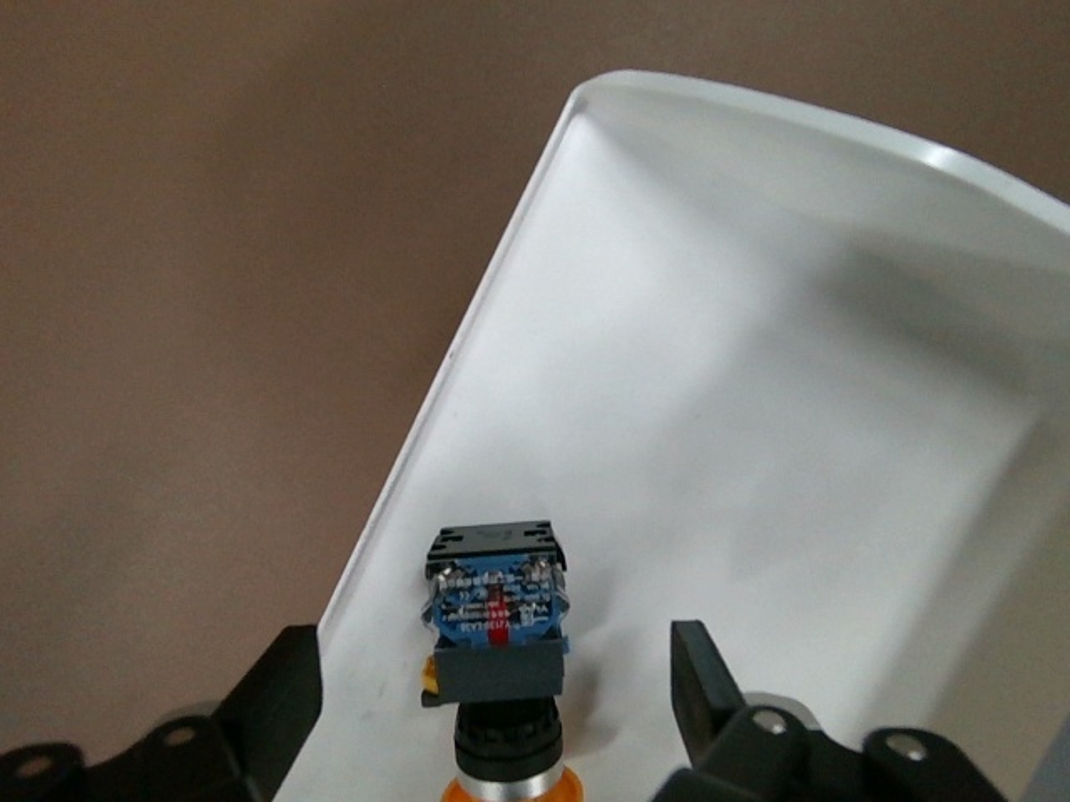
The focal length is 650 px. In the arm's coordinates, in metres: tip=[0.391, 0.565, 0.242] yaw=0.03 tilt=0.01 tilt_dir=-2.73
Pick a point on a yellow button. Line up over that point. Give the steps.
Yellow button: pixel (497, 624)
Going straight down, the gripper lands at: (498, 623)
Gap right in the image ≈ 0.000 m
Gap up in the image ≈ 0.000 m
Image right, in the arm's axes = (cos(yaw), sin(yaw)) = (cos(0.03), sin(0.03)) = (1.000, 0.030)
Image up, in the arm's axes = (-sin(yaw), cos(yaw)) = (-0.030, 1.000)
Move = gap right * image right + gap up * image up = 0.000 * (1.000, 0.030) + 0.000 * (-0.030, 1.000) = (0.000, 0.000) m
Target = tip + move = (0.391, 0.565) + (0.000, 0.000) = (0.391, 0.565) m
Length of the move = sqrt(0.000^2 + 0.000^2) = 0.000 m
Lined up before moving (within 0.02 m)? 0.000 < 0.02, so yes
